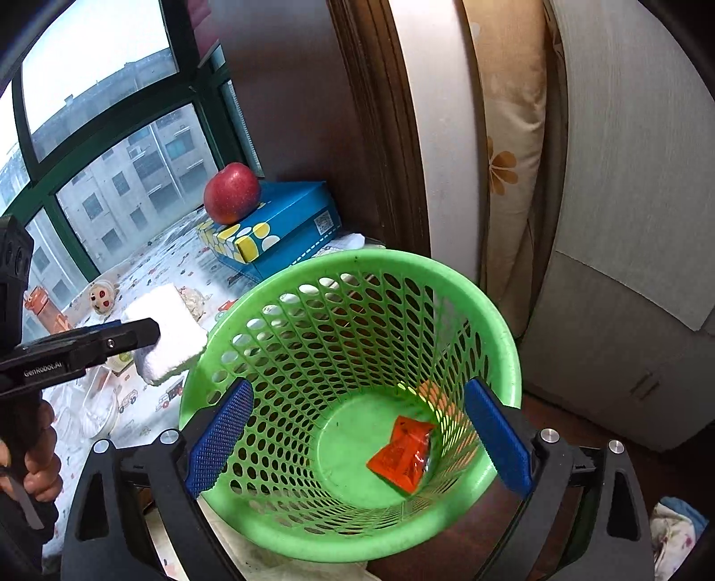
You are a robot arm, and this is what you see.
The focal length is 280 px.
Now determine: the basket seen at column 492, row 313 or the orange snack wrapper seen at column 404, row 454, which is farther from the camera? the orange snack wrapper
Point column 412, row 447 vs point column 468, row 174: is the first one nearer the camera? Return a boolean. true
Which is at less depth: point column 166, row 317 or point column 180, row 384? point column 166, row 317
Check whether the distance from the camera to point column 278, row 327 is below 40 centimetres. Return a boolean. true
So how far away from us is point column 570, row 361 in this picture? ~50.6 centimetres
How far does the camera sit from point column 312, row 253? ~39.4 centimetres
